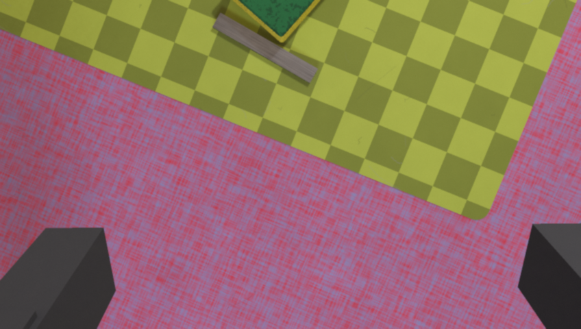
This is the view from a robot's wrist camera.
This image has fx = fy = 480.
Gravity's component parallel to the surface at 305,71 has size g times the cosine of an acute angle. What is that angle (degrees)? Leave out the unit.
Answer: 90
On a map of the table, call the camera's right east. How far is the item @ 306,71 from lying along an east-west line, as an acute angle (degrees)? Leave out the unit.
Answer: 30
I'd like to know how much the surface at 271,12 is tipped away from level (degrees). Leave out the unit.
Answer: 0
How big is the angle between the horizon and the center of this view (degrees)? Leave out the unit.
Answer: 88
